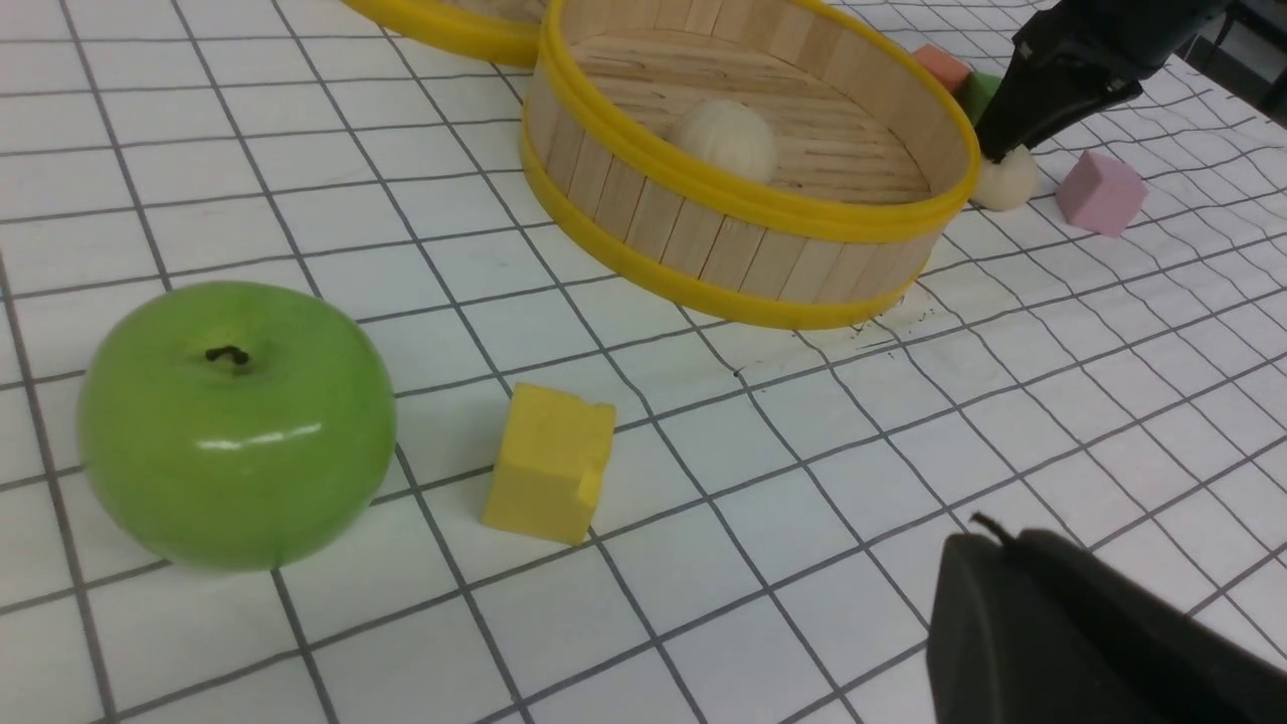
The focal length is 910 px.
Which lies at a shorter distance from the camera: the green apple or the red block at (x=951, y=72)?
The green apple.
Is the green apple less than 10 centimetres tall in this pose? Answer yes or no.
Yes.
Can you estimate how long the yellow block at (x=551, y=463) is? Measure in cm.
4.8 centimetres.
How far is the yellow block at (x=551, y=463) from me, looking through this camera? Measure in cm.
28.2 centimetres.
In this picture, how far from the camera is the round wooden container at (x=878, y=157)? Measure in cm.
47.7 centimetres.
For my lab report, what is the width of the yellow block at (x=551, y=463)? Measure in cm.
3.4 centimetres.
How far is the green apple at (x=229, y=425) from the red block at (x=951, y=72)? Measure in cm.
50.5 centimetres.
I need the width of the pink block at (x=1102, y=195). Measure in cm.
4.7 centimetres.
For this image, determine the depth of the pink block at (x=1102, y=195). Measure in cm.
54.6 centimetres.
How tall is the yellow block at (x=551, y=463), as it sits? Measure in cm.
3.5 centimetres.
